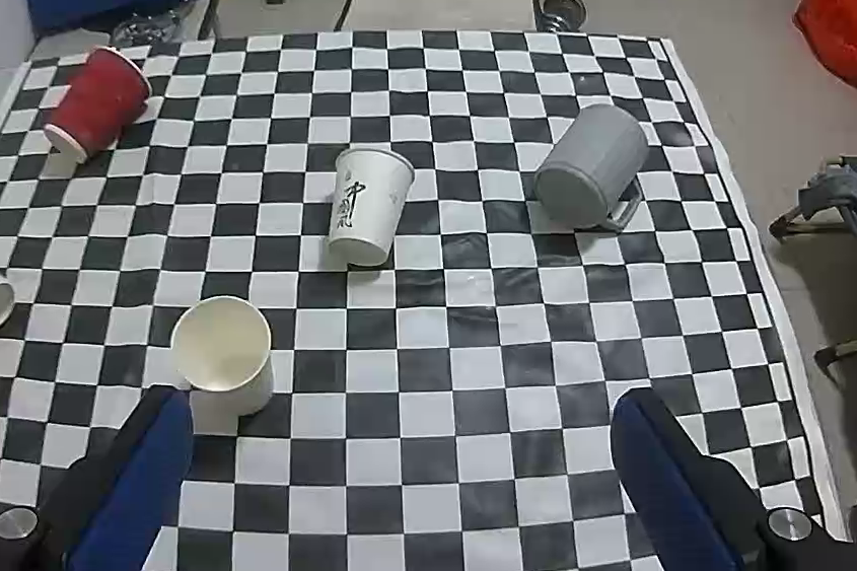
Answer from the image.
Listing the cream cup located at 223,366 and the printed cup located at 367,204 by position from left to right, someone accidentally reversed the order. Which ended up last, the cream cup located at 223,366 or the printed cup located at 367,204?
the cream cup

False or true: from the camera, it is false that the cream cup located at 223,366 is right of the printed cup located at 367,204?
true

